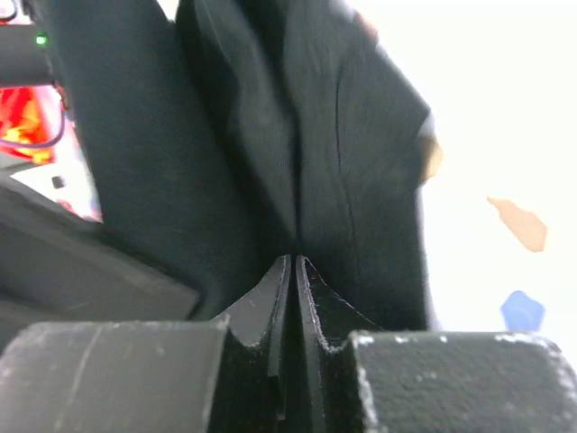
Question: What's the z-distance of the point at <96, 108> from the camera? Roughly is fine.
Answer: about 0.11 meters

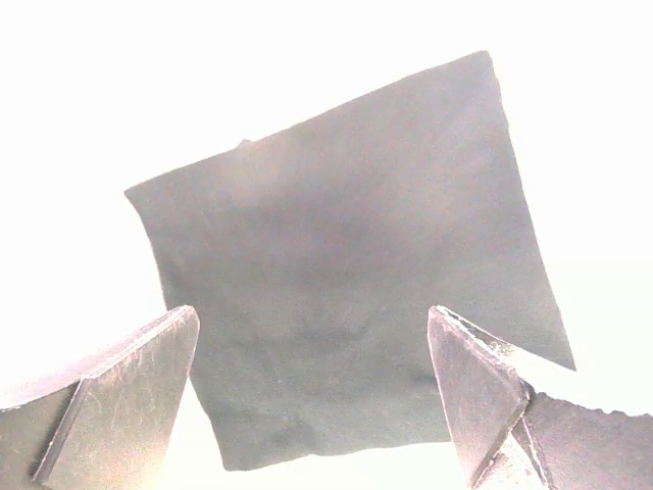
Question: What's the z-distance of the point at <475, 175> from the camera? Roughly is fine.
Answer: about 0.25 meters

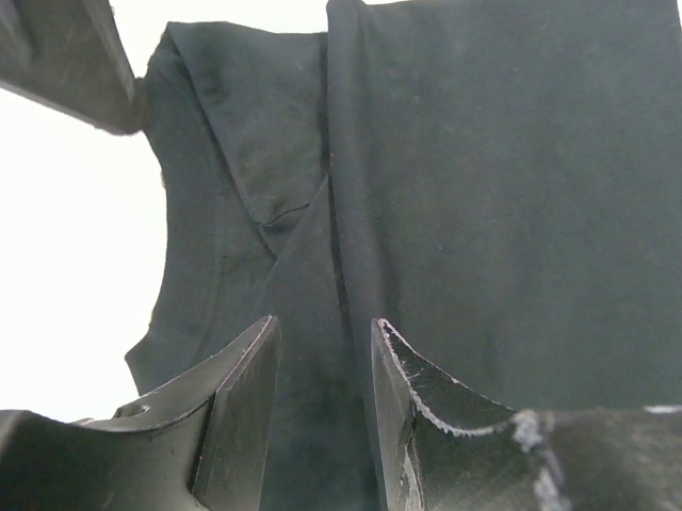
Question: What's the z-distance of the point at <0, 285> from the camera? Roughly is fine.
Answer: about 0.20 meters

